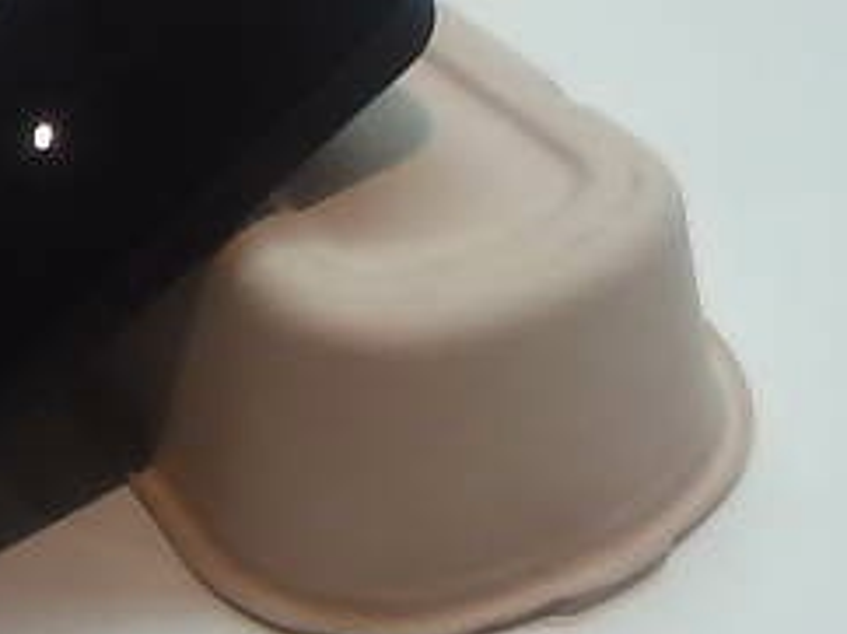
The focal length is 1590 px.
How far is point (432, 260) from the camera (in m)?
0.249
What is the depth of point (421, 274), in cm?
24.6
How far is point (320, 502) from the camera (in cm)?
25.1
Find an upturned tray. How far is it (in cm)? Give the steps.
Position in the image: (467, 338)
Edge pixels: (256, 619), (664, 167)
Span in the image = sqrt((664 - 256)^2 + (619 - 167)^2) = 609 px
Real span: about 10.0 cm
Depth = focal length * real span / span in the image = 1590 * 10.0 / 609 = 26.1 cm
